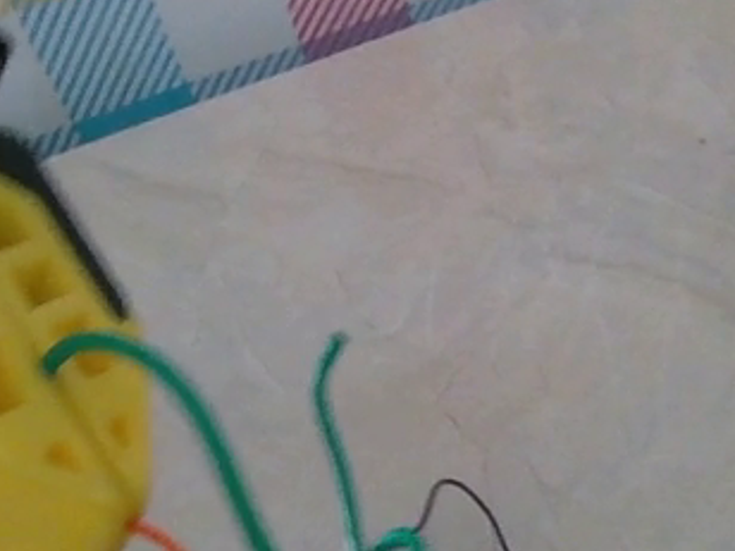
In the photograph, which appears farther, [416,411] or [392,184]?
[392,184]

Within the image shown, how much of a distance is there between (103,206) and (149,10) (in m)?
0.168

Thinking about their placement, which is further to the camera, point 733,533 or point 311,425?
point 311,425

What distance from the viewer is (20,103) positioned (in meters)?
0.665

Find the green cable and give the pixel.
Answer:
(251, 523)

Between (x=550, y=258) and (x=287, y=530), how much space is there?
172 mm

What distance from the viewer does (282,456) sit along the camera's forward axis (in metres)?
0.379

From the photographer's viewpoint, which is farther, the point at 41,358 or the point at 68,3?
the point at 68,3

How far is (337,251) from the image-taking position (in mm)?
472

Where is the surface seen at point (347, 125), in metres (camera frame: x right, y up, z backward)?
(-0.011, 0.090, -0.563)

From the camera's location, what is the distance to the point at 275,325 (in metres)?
0.442

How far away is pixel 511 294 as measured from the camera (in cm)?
41.7

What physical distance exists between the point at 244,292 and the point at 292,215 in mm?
60

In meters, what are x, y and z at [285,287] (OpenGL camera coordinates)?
(-0.039, -0.006, -0.461)

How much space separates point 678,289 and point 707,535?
0.121 m

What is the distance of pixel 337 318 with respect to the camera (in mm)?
434

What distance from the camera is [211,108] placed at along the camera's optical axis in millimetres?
620

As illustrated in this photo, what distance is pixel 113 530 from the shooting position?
0.139 m
